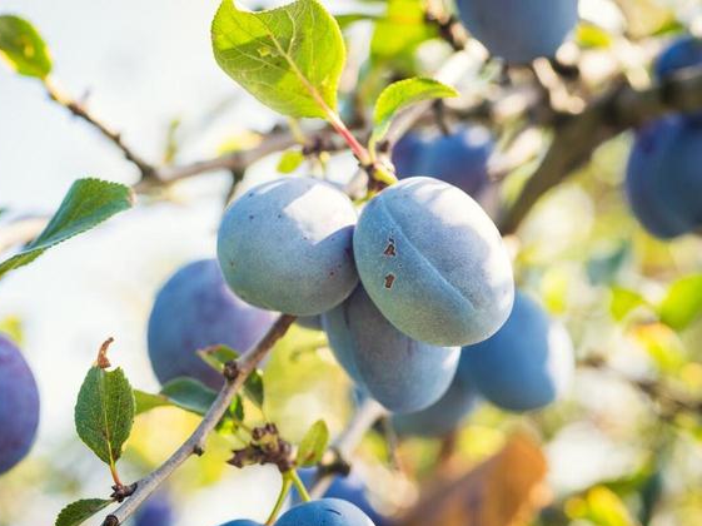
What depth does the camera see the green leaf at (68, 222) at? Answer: 333 mm.
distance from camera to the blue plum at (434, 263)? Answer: 291 mm.
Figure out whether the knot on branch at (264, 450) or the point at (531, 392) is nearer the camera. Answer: The knot on branch at (264, 450).
